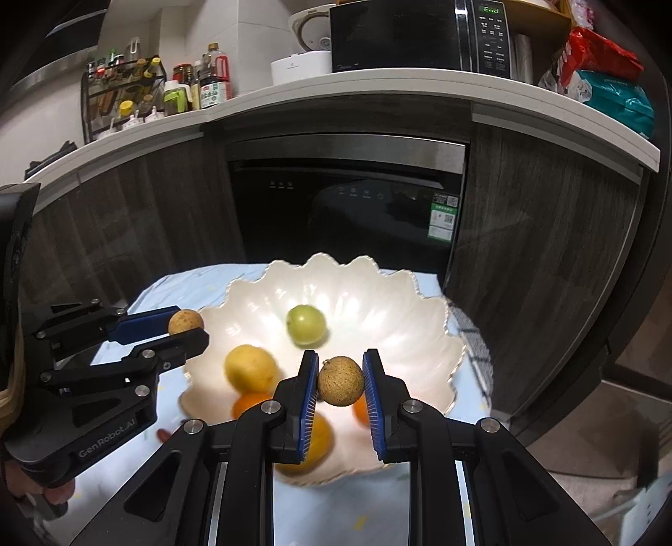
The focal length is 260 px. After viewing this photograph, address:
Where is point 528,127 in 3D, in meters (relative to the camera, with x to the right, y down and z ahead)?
(0.272, -0.232, 0.242)

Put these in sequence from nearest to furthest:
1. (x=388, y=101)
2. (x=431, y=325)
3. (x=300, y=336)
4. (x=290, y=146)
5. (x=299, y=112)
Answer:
(x=431, y=325) < (x=300, y=336) < (x=388, y=101) < (x=299, y=112) < (x=290, y=146)

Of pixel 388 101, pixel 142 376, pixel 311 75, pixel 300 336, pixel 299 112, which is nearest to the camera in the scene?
pixel 142 376

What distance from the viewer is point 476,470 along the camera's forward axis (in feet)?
0.166

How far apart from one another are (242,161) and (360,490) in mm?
694

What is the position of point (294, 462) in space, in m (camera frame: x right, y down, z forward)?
(-0.013, 0.049, 0.060)

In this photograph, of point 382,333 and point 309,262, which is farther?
point 309,262

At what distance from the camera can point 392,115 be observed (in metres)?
0.348

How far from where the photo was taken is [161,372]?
105 millimetres

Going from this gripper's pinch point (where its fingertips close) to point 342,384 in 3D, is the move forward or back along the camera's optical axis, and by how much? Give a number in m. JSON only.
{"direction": "back", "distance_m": 0.033}

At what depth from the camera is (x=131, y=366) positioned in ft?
0.290

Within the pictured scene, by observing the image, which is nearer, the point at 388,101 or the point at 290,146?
the point at 388,101

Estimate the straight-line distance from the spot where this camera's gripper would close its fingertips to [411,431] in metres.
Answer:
0.067

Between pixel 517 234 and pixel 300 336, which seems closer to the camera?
pixel 300 336

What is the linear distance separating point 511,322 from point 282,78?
916 millimetres

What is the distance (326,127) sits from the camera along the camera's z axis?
0.419 m

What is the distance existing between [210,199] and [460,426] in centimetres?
76.6

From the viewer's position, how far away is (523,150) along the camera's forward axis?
269 mm

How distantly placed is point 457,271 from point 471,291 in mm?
50

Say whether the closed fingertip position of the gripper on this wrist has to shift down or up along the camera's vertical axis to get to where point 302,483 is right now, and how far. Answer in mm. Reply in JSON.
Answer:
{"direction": "down", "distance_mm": 87}

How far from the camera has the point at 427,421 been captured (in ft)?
0.212

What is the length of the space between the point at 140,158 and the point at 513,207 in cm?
76.8

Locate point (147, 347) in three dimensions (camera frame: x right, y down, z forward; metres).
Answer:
(-0.101, 0.031, 0.106)

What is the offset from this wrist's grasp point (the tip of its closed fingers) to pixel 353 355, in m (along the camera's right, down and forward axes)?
(0.015, 0.040, 0.165)

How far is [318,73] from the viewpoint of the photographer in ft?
1.840

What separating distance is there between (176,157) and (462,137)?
2.100 ft

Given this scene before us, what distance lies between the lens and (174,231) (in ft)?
1.893
